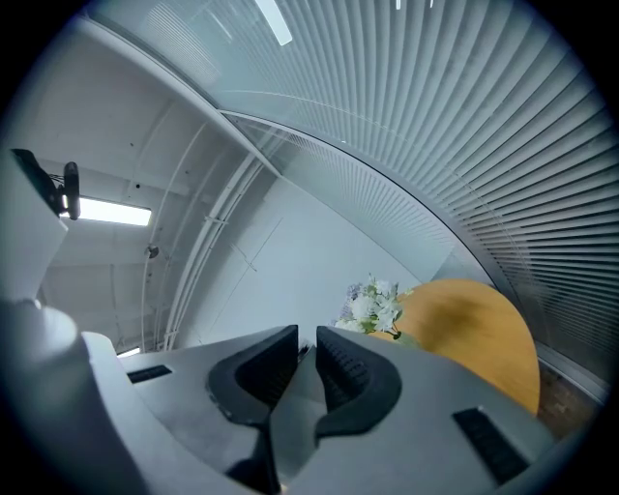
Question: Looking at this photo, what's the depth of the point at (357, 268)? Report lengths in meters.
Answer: 1.445 meters.

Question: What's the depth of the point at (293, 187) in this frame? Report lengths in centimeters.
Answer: 185.6 centimeters.

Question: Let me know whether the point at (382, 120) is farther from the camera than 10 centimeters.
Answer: Yep.

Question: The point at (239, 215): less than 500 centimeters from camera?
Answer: Yep.

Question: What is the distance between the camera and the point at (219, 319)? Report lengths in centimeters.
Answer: 215.0 centimeters.

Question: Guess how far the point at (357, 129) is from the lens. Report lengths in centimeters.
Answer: 33.1 centimeters.

